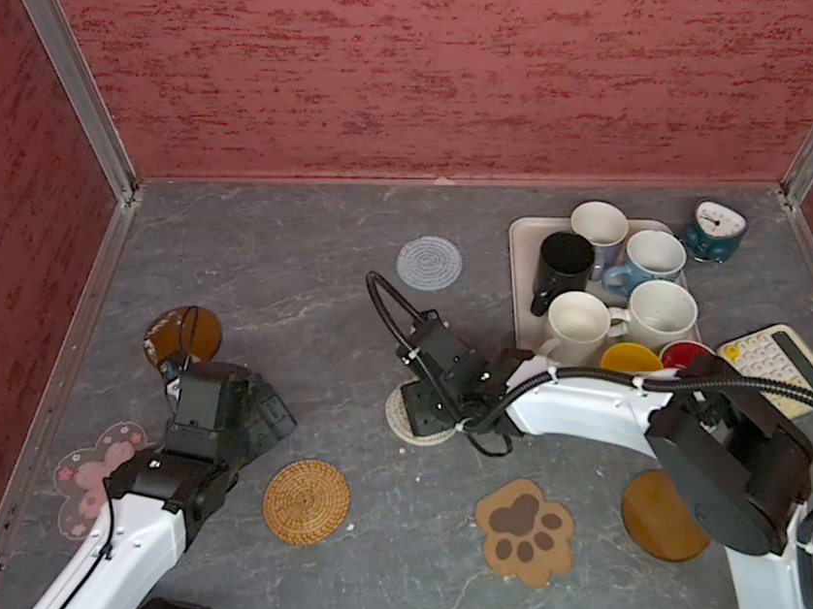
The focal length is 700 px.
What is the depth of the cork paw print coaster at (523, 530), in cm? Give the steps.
Actual size ≈ 12.2 cm
Edges: (523, 478), (523, 583)
Size in the image = 583 - 478 = 105 px
Distance = focal length * actual size / size in the image = 700 * 12.2 / 105 = 81.3 cm
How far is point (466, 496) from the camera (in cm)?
89.0
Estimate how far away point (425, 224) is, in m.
1.184
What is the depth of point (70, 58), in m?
1.053
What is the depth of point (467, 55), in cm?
105.5
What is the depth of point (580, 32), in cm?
102.4
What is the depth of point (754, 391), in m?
0.544
